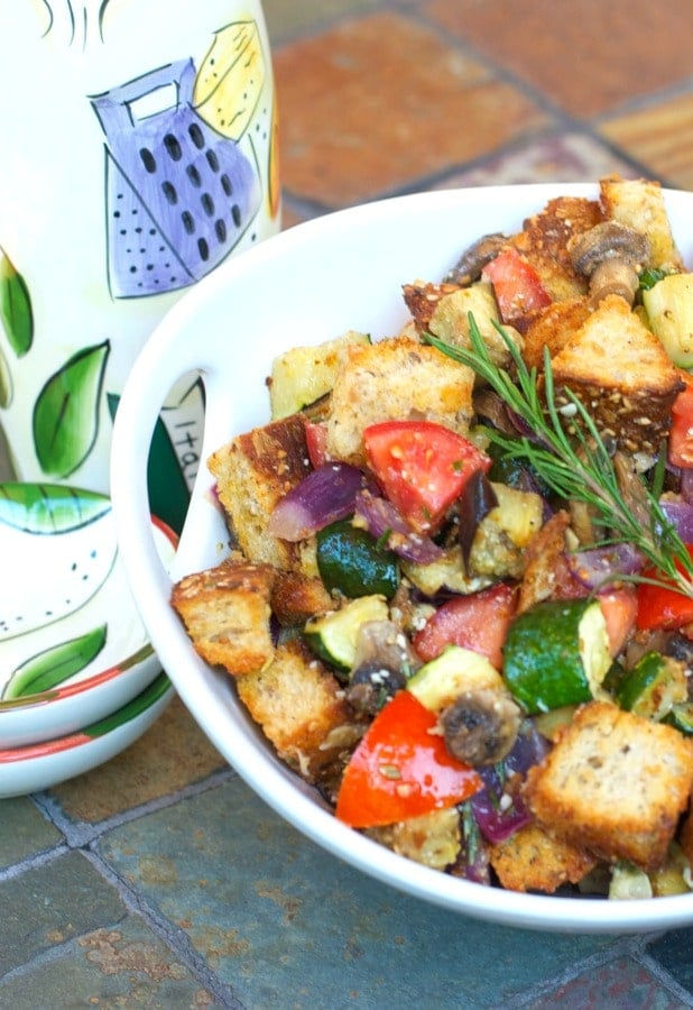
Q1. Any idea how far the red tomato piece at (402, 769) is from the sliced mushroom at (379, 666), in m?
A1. 0.03 m.

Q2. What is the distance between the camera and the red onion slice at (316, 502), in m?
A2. 0.52 m.

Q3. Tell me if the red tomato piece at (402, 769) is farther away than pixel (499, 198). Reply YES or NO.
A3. NO.

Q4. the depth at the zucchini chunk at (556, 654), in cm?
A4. 47 cm.

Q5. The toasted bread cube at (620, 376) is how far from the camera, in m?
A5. 0.51 m.

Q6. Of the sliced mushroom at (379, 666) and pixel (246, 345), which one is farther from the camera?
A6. Pixel (246, 345).

